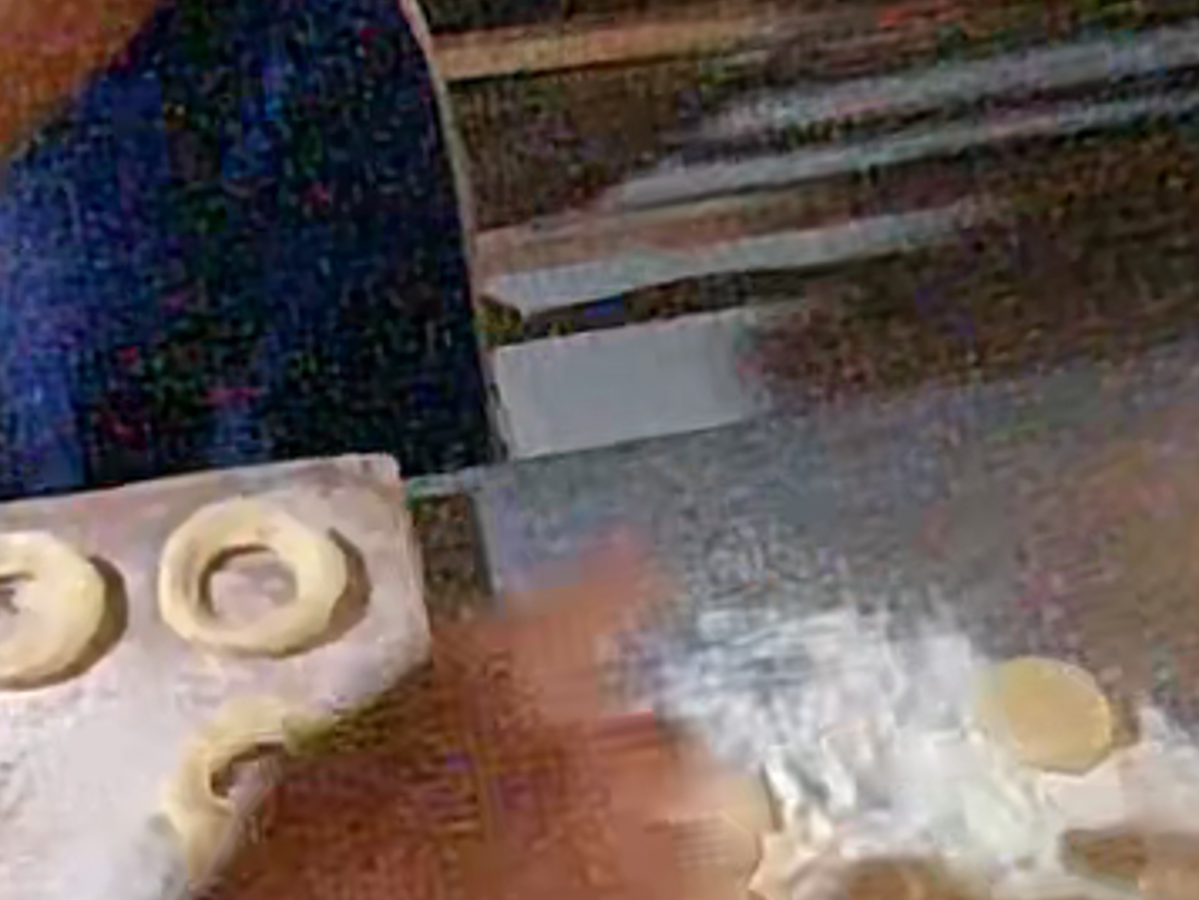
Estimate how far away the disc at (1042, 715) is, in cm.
67.5
